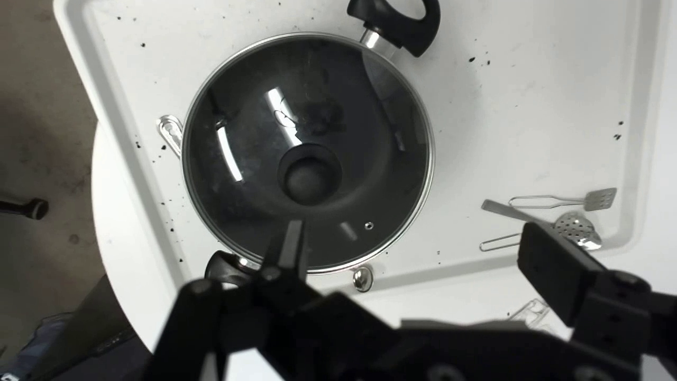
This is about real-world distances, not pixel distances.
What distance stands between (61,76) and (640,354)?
1.441 metres

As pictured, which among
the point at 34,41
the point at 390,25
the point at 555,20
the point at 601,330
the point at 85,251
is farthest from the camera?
the point at 85,251

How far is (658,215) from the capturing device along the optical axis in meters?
0.523

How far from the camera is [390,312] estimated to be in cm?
58.6

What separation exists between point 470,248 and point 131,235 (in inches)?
18.37

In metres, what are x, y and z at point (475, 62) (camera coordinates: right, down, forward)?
(0.162, -0.155, 0.463)

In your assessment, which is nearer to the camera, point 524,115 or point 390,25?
point 390,25

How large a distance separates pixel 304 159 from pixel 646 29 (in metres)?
0.428

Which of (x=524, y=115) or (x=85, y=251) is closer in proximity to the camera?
(x=524, y=115)

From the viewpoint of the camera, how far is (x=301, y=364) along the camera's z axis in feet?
0.329

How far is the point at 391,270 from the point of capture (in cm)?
56.3

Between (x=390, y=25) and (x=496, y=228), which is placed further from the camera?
(x=496, y=228)

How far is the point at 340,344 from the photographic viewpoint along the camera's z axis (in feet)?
0.274

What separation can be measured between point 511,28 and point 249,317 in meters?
0.465

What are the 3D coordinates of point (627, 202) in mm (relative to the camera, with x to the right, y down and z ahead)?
(383, 15, 517)

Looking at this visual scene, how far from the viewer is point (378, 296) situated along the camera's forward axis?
0.573 metres

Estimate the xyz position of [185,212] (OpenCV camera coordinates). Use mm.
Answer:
(-204, 27, 515)

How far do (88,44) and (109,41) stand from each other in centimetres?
2.1

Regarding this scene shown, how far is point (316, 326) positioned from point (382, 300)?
20.06 inches

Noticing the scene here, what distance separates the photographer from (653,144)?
0.487m

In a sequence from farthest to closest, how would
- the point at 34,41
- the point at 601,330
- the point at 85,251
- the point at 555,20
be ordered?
1. the point at 85,251
2. the point at 34,41
3. the point at 555,20
4. the point at 601,330

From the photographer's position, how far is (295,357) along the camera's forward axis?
103mm

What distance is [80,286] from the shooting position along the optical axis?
1418 mm
